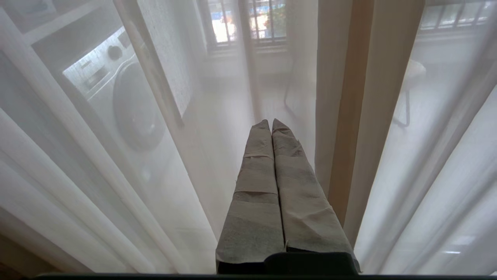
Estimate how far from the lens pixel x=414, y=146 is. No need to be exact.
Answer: Along the camera's viewing axis, pixel x=414, y=146 is 425 millimetres out.
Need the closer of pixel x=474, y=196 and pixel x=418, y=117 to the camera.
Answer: Of pixel x=474, y=196 and pixel x=418, y=117, the camera is closer to pixel x=418, y=117.
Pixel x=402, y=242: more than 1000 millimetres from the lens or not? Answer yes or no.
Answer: No
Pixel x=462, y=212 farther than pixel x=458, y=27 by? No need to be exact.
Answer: The depth offset of pixel x=462, y=212 relative to pixel x=458, y=27 is 277 millimetres.
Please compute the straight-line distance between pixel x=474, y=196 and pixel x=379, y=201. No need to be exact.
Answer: Measured point to point, pixel x=474, y=196 and pixel x=379, y=201 are 192 millimetres apart.
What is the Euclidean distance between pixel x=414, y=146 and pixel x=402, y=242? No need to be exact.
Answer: The 3D distance between pixel x=414, y=146 and pixel x=402, y=242 comes to 355 millimetres.
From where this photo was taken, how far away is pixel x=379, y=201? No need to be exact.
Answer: From the viewpoint of this photo, pixel x=379, y=201 is 547 millimetres away.
